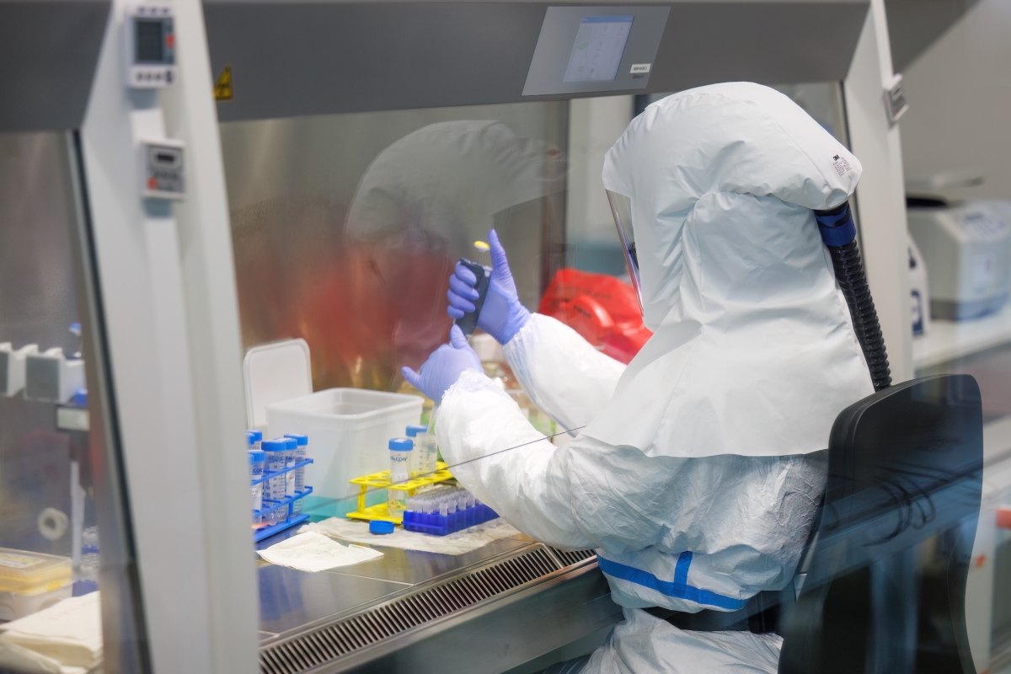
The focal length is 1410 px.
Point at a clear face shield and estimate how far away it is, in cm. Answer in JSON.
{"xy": [627, 237], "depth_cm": 192.9}
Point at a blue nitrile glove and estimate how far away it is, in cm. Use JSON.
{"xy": [496, 299], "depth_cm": 209.0}
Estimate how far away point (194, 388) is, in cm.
146.1
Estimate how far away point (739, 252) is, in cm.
167.2
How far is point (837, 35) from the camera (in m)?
2.174
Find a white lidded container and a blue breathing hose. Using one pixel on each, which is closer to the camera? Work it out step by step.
White lidded container: pixel (323, 419), depth ≈ 196.9 cm
Blue breathing hose: pixel (855, 288), depth ≈ 178.7 cm
Depths: 178.7 < 196.9
Closer: blue breathing hose
